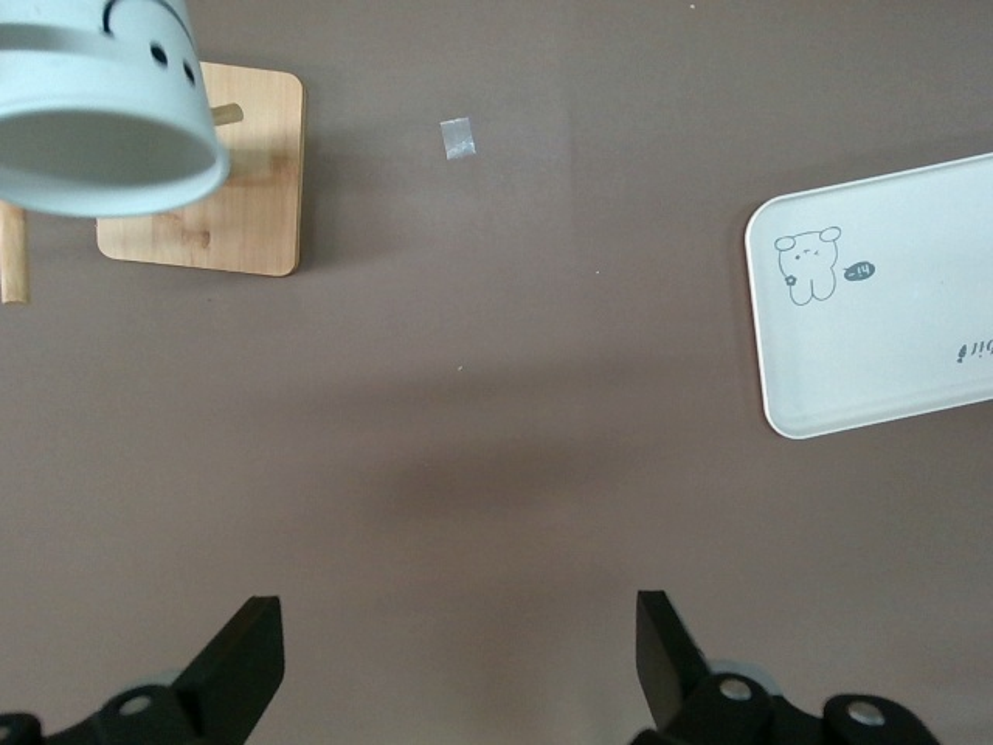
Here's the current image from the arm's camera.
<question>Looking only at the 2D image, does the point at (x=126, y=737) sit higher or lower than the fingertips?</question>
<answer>lower</answer>
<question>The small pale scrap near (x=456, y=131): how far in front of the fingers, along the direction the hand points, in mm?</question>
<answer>351</answer>
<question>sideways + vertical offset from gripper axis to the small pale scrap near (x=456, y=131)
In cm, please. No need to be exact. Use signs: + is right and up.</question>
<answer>(-3, 24)</answer>
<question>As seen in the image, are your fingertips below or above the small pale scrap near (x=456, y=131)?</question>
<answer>below</answer>
